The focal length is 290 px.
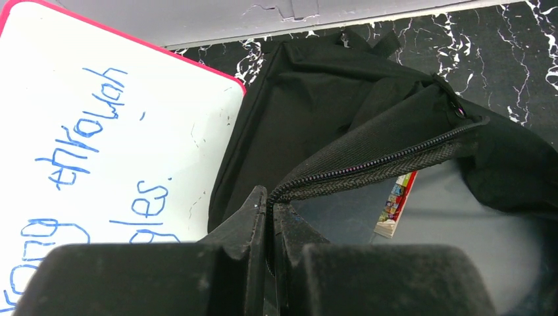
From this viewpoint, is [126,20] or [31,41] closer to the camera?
[31,41]

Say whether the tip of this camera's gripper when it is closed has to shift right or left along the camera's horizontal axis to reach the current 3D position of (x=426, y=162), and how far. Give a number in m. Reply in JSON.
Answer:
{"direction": "right", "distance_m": 0.077}

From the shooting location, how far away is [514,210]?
0.305 metres

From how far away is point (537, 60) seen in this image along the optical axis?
1.323 ft

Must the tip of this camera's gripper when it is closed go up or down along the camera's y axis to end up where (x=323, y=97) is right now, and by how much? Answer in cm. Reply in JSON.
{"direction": "up", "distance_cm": 9.5}

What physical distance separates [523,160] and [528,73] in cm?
19.0

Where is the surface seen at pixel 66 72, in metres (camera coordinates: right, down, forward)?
(-0.242, -0.102, 0.327)

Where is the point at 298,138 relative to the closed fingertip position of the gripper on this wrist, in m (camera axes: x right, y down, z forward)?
(0.033, -0.045, 0.206)

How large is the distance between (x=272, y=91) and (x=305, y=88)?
4.8cm

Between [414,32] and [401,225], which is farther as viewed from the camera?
[414,32]

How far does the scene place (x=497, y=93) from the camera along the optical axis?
40.3 centimetres

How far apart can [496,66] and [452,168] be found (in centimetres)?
21.2

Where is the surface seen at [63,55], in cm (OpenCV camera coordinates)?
(-24.5, -12.2, 32.7)

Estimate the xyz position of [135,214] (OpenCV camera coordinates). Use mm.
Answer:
(-172, 66, 352)

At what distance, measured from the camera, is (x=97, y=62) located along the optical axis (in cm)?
34.6

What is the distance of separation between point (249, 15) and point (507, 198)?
47.4cm

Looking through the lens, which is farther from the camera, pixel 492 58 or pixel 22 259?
pixel 492 58

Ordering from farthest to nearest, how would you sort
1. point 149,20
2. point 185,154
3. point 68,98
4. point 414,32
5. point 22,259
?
1. point 149,20
2. point 414,32
3. point 185,154
4. point 68,98
5. point 22,259

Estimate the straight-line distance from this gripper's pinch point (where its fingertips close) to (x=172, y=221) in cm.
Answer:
26.8

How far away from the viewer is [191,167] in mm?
396

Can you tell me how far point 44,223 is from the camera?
11.91 inches

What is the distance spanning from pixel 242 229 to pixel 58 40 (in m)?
0.374

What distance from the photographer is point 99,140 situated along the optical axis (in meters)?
0.338

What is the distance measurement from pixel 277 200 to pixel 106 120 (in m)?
0.311

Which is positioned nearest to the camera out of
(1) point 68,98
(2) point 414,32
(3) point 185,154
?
(1) point 68,98

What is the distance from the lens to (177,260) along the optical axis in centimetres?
3.2

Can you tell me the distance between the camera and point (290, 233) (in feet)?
0.280
